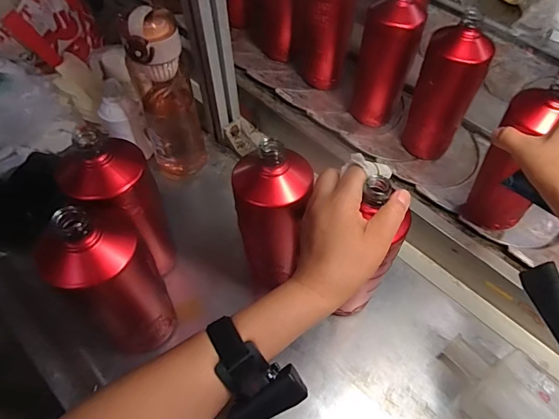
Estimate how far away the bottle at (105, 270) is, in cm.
37.9
